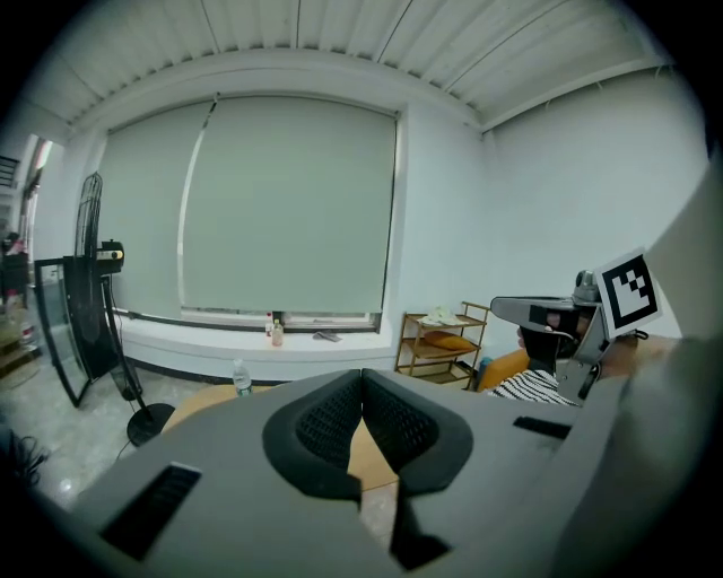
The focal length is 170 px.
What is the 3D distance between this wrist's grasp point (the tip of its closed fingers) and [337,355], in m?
1.34

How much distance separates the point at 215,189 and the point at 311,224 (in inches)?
35.61

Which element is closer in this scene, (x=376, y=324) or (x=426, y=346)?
(x=426, y=346)

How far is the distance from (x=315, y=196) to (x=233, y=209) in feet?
2.27

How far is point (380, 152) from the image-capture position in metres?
1.38

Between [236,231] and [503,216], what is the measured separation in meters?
2.54

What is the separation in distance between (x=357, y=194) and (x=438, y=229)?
0.78 meters

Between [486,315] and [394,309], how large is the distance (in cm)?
85.4

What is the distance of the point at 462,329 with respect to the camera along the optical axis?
63.54 inches

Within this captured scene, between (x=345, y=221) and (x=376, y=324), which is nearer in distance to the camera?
(x=345, y=221)

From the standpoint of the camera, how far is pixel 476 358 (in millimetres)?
1405

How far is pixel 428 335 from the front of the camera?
56.04 inches

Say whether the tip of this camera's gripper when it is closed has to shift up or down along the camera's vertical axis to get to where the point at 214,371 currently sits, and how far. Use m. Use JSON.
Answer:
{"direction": "down", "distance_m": 0.679}

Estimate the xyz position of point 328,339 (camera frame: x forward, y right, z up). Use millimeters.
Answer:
(1489, -304, -502)

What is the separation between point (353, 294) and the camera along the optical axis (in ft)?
5.00

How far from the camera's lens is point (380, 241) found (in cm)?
151.5

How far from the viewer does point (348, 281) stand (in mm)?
1495

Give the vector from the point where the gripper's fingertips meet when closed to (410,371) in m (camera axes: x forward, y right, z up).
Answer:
(1.088, 0.363, -0.621)

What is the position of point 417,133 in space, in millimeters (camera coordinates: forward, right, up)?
(1239, 510, 1383)

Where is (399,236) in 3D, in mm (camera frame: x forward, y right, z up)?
(1394, 314, 398)

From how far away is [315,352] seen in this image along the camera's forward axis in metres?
1.27

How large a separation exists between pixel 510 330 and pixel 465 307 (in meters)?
0.51

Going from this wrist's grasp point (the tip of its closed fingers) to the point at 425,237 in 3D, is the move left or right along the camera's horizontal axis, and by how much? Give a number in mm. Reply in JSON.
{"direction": "right", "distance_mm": 532}

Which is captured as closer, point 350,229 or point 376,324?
point 350,229

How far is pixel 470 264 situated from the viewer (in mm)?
1575
